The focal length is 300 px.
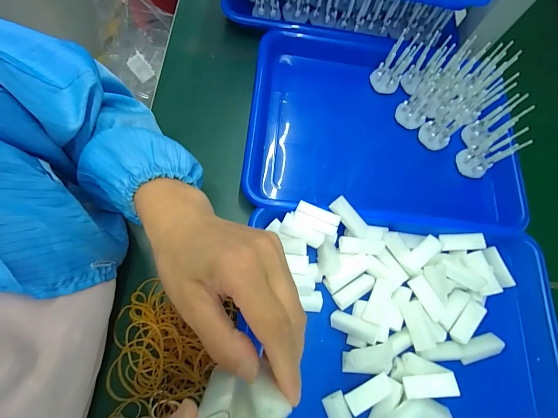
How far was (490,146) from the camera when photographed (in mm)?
360

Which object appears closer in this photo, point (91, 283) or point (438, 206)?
point (91, 283)

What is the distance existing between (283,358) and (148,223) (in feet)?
0.416

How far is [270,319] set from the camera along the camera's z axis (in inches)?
6.26

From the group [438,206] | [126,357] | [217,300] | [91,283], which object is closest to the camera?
[217,300]

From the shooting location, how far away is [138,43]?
991mm

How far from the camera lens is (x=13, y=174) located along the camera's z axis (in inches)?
7.65

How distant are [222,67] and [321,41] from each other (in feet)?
0.452

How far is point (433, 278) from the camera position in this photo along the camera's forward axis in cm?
31.9

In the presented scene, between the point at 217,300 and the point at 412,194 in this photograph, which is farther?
the point at 412,194

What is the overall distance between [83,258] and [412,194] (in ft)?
1.204

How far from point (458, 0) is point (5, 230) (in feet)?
1.580

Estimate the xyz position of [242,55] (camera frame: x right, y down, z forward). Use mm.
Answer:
(-50, -209, 410)

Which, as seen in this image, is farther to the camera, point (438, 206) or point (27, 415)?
point (438, 206)

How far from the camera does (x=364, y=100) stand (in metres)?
0.421

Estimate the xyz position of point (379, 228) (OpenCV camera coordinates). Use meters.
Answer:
(0.111, 0.021, 0.333)

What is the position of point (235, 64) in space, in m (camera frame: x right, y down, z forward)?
(-0.058, -0.196, 0.407)

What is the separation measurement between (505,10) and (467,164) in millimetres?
193

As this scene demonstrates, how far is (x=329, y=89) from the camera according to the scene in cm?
42.7

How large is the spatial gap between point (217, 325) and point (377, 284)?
0.201 metres

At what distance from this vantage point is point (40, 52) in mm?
243

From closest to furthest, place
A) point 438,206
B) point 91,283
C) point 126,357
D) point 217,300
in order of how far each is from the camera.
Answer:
point 217,300, point 91,283, point 126,357, point 438,206

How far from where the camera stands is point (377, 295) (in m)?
0.314
